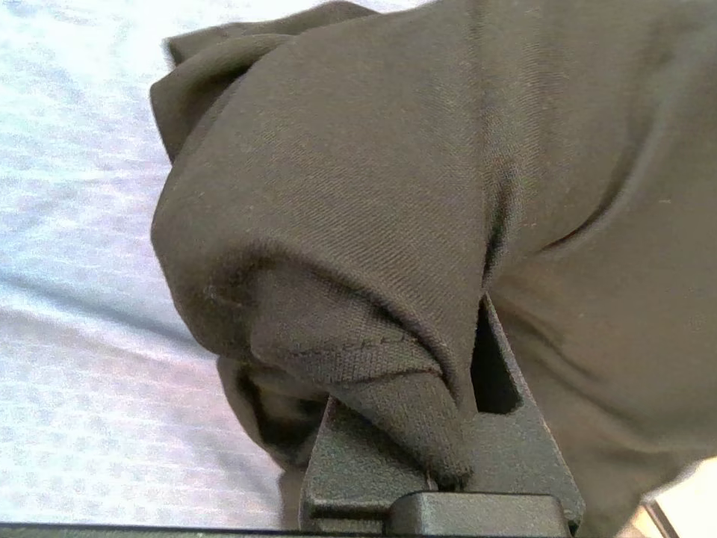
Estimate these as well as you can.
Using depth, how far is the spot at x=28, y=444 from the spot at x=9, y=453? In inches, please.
Just about 0.3 inches.
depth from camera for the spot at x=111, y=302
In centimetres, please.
Depth: 18.2 centimetres.
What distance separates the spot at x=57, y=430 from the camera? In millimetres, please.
It's roughly 177 millimetres from the lens.
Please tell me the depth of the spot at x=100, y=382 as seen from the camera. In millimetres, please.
I'd estimate 180 millimetres.
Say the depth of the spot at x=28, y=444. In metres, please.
Somewhere near 0.175 metres.
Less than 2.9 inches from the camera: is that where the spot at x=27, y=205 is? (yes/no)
no
